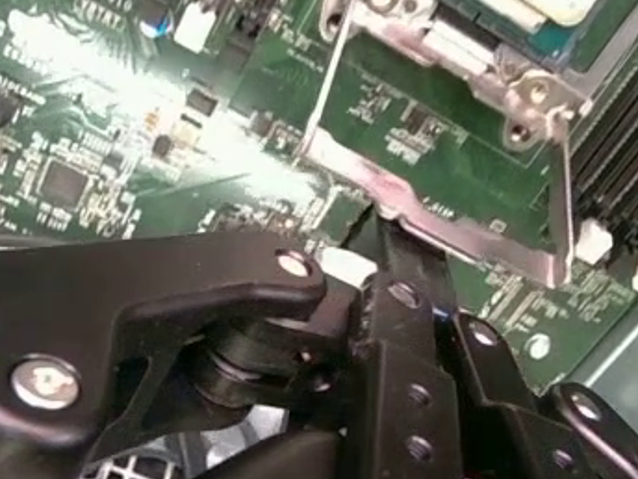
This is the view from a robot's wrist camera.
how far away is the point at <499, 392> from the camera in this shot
4.3 inches
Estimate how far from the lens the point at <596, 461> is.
4.2 inches
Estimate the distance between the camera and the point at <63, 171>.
8.0 inches
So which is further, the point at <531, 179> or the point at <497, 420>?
The point at <531, 179>
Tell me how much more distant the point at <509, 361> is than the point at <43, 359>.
2.0 inches
